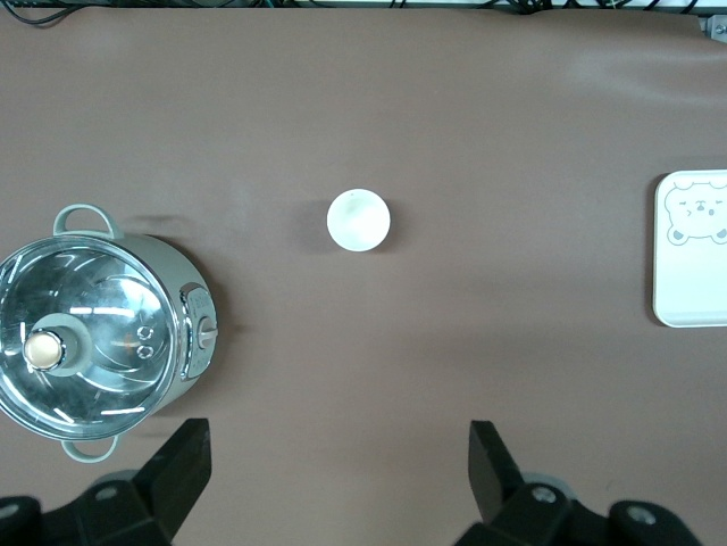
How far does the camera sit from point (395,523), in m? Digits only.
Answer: 0.655
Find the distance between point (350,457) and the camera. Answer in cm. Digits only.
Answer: 64.9
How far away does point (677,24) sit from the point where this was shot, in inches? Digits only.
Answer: 23.9
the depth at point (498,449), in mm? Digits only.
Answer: 129
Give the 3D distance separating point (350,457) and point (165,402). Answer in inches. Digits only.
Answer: 10.8
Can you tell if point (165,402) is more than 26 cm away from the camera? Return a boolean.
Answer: True
